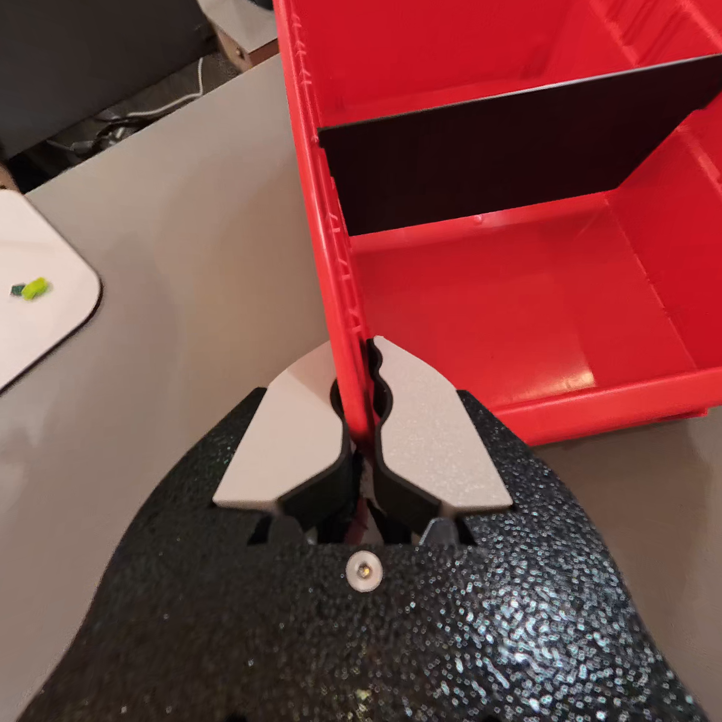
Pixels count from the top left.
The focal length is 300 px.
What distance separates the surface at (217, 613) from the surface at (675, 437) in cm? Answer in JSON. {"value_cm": 23.2}
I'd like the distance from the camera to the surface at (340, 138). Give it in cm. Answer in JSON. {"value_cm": 14.0}
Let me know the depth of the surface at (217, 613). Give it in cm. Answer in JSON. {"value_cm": 4.5}
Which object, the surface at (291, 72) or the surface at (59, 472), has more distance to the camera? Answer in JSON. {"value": "surface at (59, 472)"}
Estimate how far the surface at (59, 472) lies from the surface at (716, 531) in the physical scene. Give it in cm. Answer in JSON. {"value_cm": 36.5}
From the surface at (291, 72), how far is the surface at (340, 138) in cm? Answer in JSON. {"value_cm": 3.0}
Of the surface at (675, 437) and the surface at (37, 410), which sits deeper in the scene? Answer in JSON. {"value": "surface at (37, 410)"}
